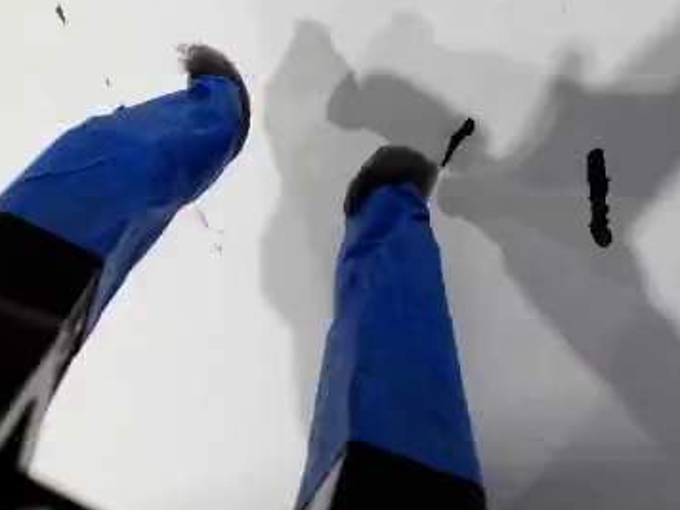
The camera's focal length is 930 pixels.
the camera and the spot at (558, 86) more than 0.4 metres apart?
No
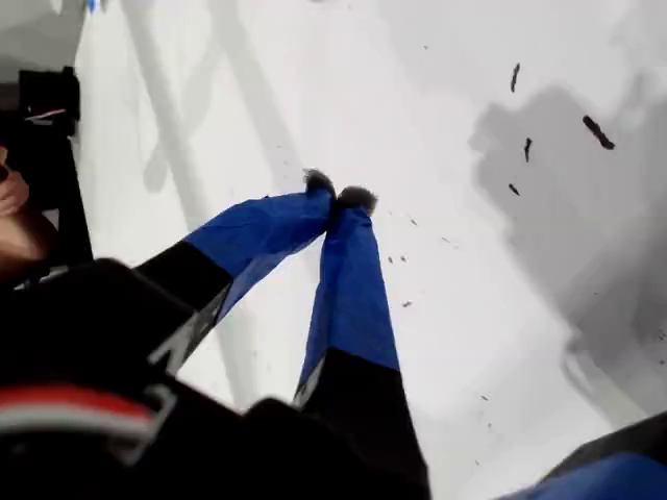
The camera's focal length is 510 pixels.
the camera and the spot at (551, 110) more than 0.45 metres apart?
No
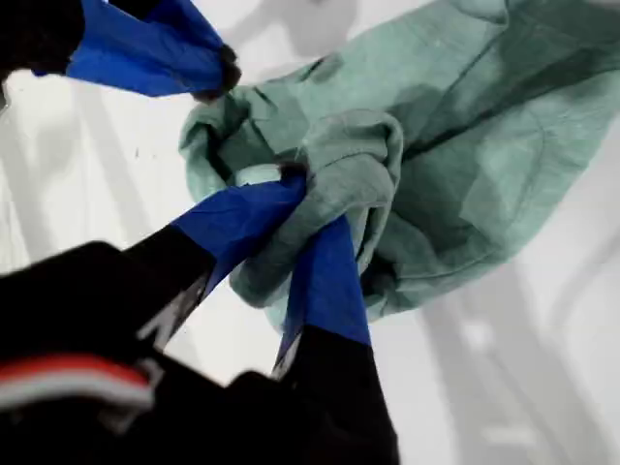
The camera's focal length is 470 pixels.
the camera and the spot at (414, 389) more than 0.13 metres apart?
Yes
